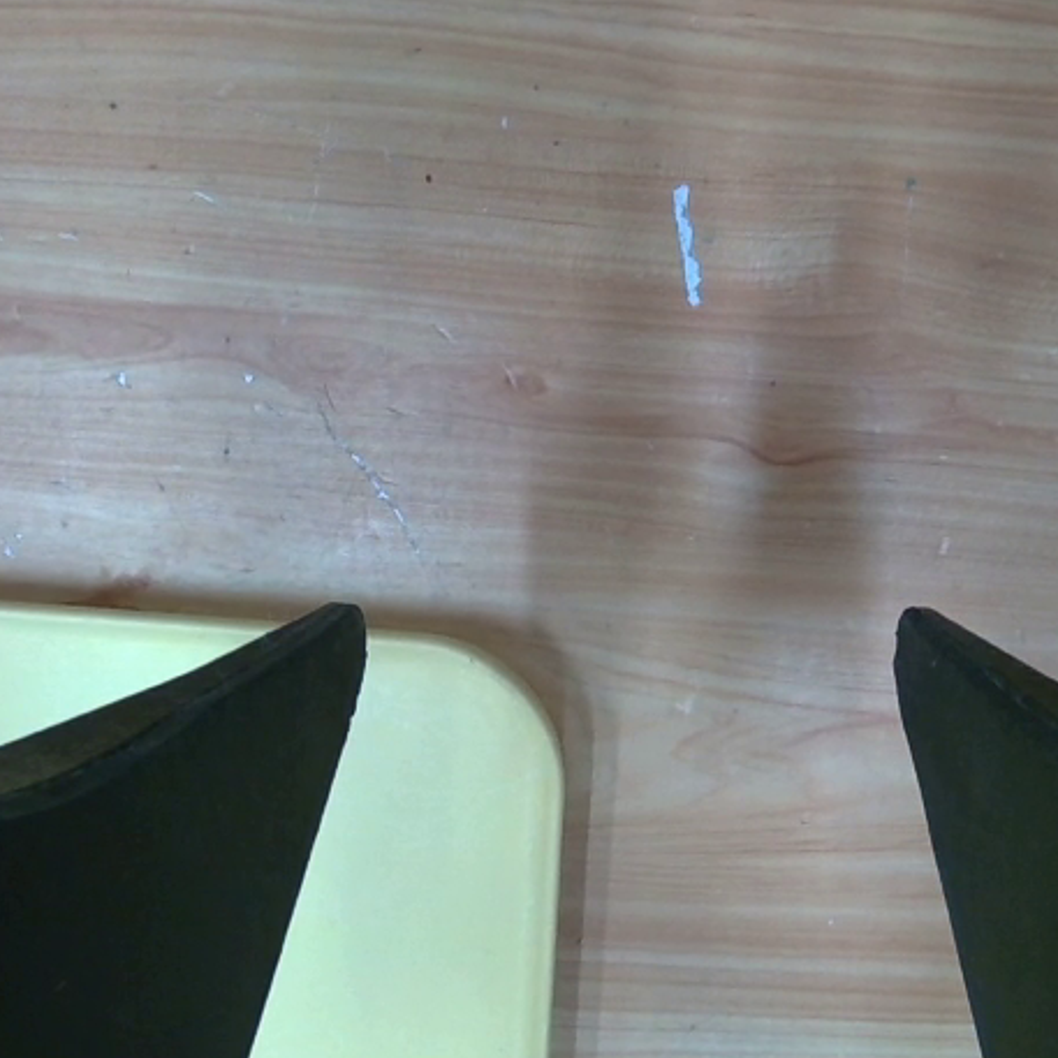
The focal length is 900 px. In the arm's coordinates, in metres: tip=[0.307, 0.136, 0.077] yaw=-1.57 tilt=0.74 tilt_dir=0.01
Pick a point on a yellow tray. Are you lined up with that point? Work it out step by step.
Yellow tray: at (417, 959)
Where the gripper would land if it went straight down: (637, 561)
Error right in the image ≈ -0.055 m
Error up in the image ≈ -0.102 m
Image right, in the arm's axes = (cos(yaw), sin(yaw)) = (cos(-1.57), sin(-1.57)) = (0.001, -1.000)
Image up, in the arm's axes = (-sin(yaw), cos(yaw)) = (1.000, 0.001)
Move = error right × image right + error up × image up = -0.055 × (0.001, -1.000) + (-0.102) × (1.000, 0.001) = (-0.102, 0.055) m
Target = tip + move = (0.307, 0.136) + (-0.102, 0.055) = (0.205, 0.191) m
Length of the move = √((-0.102)² + 0.055²) = 0.116 m
Lined up (within 0.02 m)? 0.116 ≥ 0.02, so no
